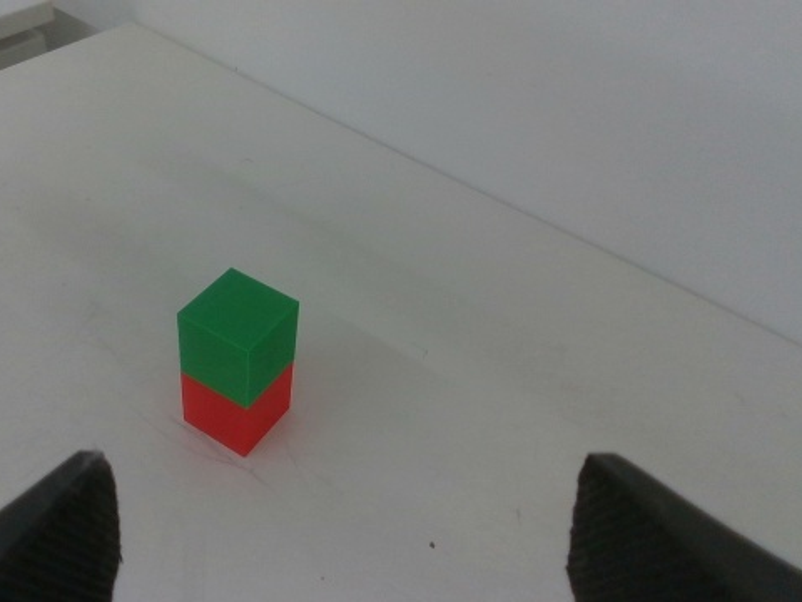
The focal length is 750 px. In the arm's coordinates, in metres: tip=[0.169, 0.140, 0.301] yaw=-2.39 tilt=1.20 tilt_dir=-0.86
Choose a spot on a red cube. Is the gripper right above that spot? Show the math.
Red cube: pixel (239, 412)
Where the gripper would land: below the picture
Error right in the picture: about -0.023 m
Error up in the picture: about 0.226 m
Picture right, in the arm's axes = (cos(yaw), sin(yaw)) = (cos(-2.39), sin(-2.39)) = (-0.731, -0.683)
Picture up, in the arm's axes = (-sin(yaw), cos(yaw)) = (0.683, -0.731)
Move = error right * picture right + error up * picture up = -0.023 * (-0.731, -0.683) + 0.226 * (0.683, -0.731) = (0.171, -0.149) m
New position = tip + move = (0.169, 0.140) + (0.171, -0.149) = (0.340, -0.009) m
Length of the move = sqrt(0.171^2 + (-0.149)^2) = 0.227 m
Lined up (within 0.02 m)? 0.227 >= 0.02, so no
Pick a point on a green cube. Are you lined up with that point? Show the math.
Green cube: pixel (239, 336)
Where the gripper would land: below the picture
Error right in the picture: about -0.025 m
Error up in the picture: about 0.229 m
Picture right, in the arm's axes = (cos(yaw), sin(yaw)) = (cos(-2.39), sin(-2.39)) = (-0.731, -0.683)
Picture up, in the arm's axes = (-sin(yaw), cos(yaw)) = (0.683, -0.731)
Move = error right * picture right + error up * picture up = -0.025 * (-0.731, -0.683) + 0.229 * (0.683, -0.731) = (0.175, -0.150) m
New position = tip + move = (0.169, 0.140) + (0.175, -0.150) = (0.344, -0.010) m
Length of the move = sqrt(0.175^2 + (-0.150)^2) = 0.230 m
Lined up (within 0.02 m)? 0.230 >= 0.02, so no
